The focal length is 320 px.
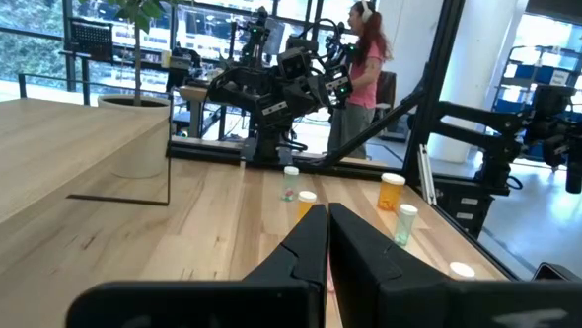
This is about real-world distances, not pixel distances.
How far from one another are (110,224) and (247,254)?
196 millimetres

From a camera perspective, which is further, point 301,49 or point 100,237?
point 301,49

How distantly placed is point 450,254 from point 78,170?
1.674 feet

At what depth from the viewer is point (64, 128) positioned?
0.341m

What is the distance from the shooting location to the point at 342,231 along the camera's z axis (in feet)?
0.272

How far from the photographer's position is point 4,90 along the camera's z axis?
349.9 centimetres

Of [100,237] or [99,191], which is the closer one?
[100,237]

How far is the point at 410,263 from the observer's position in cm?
6.4

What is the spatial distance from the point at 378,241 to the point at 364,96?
7.639ft

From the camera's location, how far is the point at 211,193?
0.594 m

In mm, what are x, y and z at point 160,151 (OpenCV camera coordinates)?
(-252, -24, 619)

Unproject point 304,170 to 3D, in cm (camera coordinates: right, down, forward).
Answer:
(3.3, 1.5, 77.8)

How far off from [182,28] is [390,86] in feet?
8.220

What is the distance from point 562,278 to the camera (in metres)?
0.383

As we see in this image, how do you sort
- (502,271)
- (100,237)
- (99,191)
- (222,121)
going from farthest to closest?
1. (222,121)
2. (99,191)
3. (502,271)
4. (100,237)

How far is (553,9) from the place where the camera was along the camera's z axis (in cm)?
403.7

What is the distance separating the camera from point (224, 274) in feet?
1.258

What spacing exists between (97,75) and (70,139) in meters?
4.099

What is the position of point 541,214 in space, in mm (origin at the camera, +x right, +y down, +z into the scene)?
(2521, 511, 3150)

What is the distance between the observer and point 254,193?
24.54 inches

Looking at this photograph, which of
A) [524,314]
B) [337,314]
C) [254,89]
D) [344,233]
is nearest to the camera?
[524,314]

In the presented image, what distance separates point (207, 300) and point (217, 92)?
2.813 feet

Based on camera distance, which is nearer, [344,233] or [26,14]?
[344,233]
